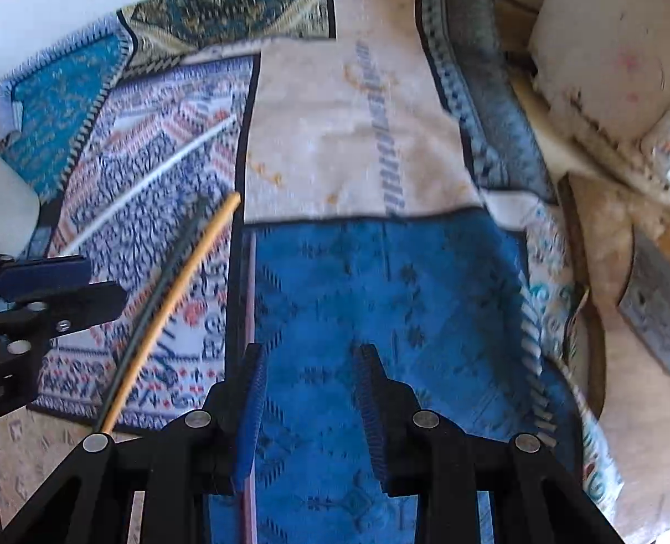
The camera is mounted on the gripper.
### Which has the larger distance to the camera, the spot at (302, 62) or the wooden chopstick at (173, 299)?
The spot at (302, 62) is further away.

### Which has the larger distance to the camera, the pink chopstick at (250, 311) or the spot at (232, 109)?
The spot at (232, 109) is further away.

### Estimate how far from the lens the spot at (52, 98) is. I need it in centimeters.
About 28.1 cm.

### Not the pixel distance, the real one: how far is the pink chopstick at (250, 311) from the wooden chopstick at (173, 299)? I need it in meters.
Estimated: 0.051 m.

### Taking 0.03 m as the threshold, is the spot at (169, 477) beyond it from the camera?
yes

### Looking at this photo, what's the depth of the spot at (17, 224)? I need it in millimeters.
192 mm.

